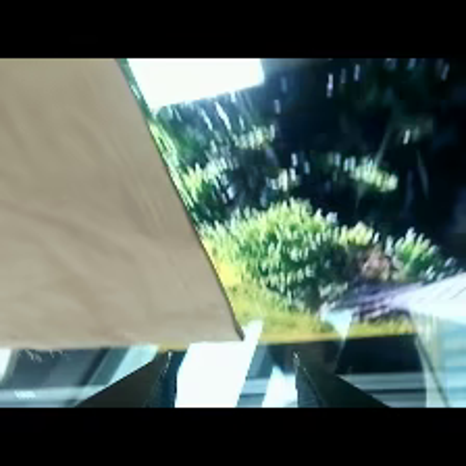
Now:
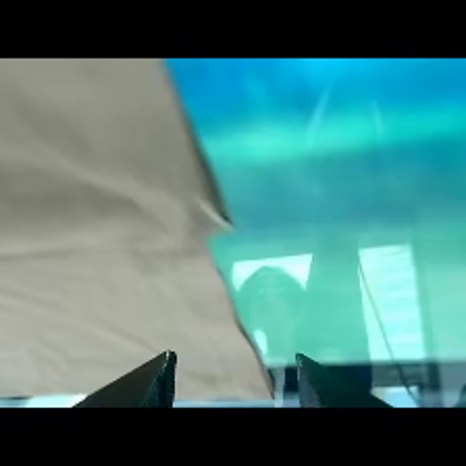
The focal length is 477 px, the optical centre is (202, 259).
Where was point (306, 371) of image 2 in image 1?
on the gripper
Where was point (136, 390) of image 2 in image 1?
on the gripper
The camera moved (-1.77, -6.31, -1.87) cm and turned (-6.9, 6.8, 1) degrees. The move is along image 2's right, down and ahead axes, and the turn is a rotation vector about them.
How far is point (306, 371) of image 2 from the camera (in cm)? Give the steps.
Match in image 1: it moves with the camera, so can't triangulate
Depth ≈ 17.4 cm
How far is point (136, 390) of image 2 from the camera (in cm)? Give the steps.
Match in image 1: it moves with the camera, so can't triangulate
Depth ≈ 15.0 cm
